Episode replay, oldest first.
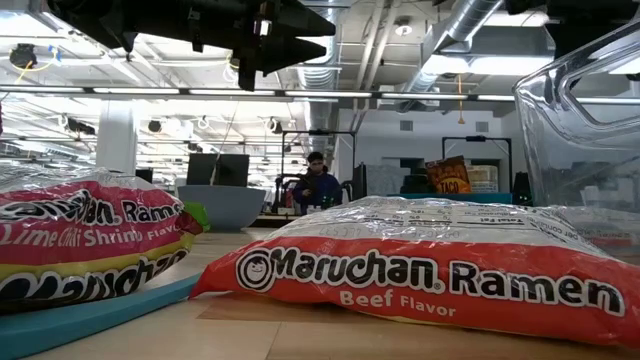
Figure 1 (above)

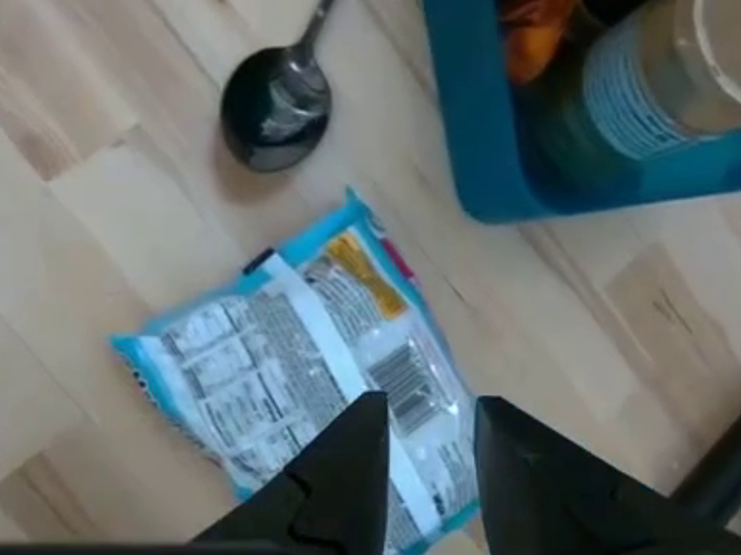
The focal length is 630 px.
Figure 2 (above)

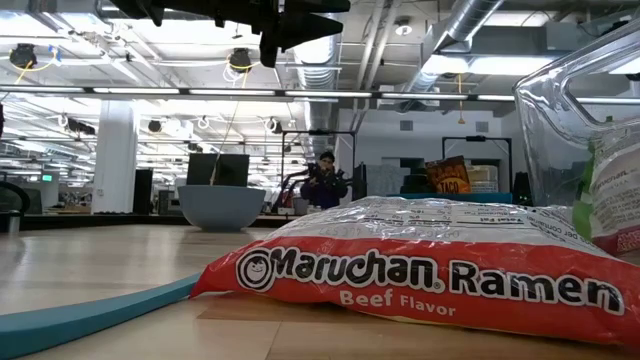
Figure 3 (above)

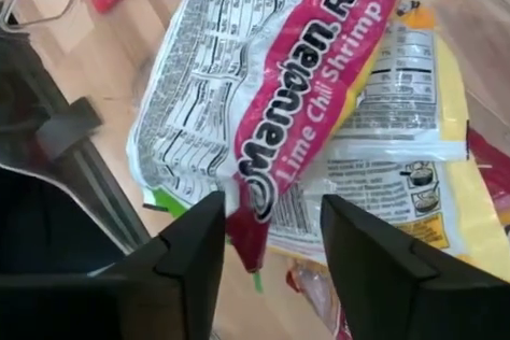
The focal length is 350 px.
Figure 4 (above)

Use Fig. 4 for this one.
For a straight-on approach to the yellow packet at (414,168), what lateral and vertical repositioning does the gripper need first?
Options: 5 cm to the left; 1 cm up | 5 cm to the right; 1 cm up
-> 5 cm to the right; 1 cm up
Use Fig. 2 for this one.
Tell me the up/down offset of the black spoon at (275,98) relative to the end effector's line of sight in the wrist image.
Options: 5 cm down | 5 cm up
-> 5 cm up
